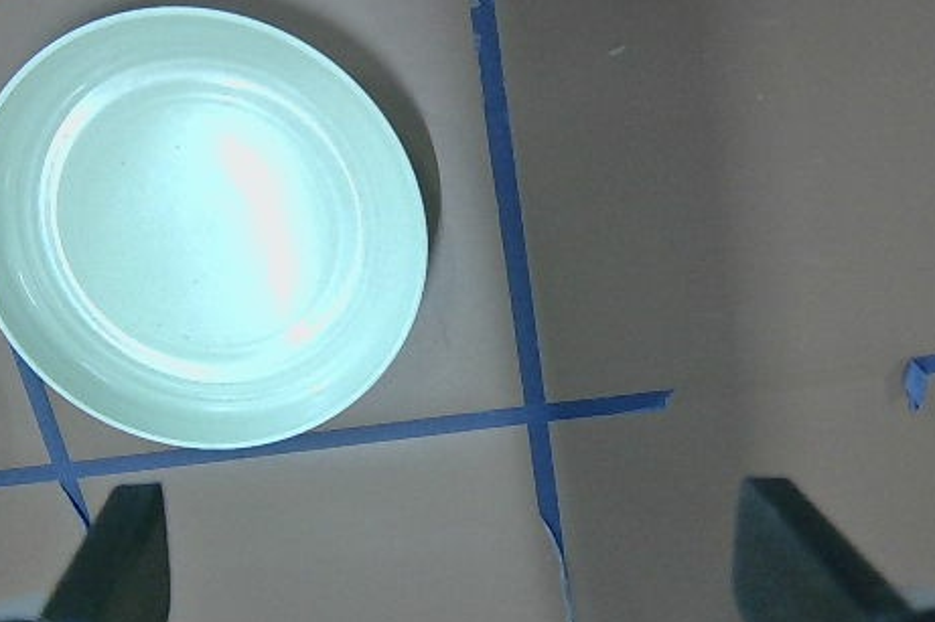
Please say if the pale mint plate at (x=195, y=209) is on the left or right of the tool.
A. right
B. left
B. left
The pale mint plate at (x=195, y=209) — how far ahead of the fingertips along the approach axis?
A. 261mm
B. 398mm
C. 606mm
A. 261mm
